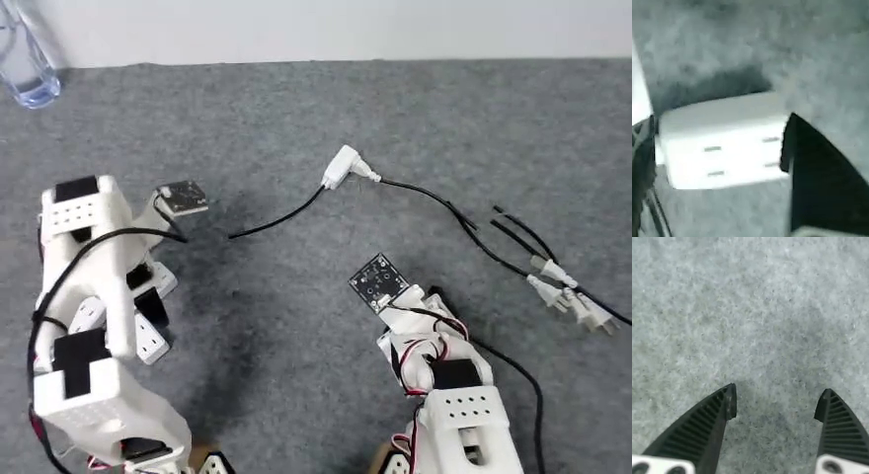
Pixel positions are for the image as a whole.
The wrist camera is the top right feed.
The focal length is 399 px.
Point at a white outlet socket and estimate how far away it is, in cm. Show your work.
Position in the image: (720, 149)
Edges: (717, 100), (730, 187)
Apparent size = √((730 - 717)² + (187 - 100)²) = 88 px
Actual size ≈ 3.8 cm
Depth = focal length × actual size / apparent size = 399 × 3.8 / 88 = 17.2 cm
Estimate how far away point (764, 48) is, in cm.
15.8
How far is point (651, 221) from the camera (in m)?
0.187
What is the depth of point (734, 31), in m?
0.153
